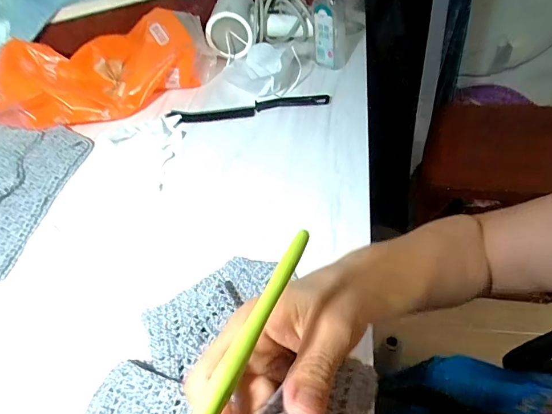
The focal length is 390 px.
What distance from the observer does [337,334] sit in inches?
6.98

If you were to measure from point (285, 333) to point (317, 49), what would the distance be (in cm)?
52.0

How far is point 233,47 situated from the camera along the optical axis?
2.177 feet

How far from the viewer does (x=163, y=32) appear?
60.3 cm

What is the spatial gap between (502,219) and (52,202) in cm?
47.5

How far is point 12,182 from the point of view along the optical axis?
48.6 cm

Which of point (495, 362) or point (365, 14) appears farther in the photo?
point (365, 14)

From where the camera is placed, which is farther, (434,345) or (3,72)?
(434,345)

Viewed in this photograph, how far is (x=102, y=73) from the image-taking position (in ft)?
2.103

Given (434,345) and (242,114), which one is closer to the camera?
(242,114)

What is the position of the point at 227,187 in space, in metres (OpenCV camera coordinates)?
(-0.061, -0.024, 0.510)

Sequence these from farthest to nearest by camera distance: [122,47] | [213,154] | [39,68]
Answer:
[122,47], [39,68], [213,154]

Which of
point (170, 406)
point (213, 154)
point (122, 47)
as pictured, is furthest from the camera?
point (122, 47)

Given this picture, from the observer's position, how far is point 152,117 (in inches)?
22.04

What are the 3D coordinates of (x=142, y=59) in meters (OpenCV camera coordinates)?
(-0.200, -0.223, 0.611)

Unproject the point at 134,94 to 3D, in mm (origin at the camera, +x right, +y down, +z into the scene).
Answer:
(-203, -162, 581)

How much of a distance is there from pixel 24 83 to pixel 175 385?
48.9 centimetres

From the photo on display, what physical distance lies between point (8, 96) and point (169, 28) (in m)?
0.236

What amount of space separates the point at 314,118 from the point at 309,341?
410 millimetres

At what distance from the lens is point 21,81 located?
0.555 m

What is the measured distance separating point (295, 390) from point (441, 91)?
3.051 feet

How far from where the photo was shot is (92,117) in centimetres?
56.0

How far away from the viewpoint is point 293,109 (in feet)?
1.802
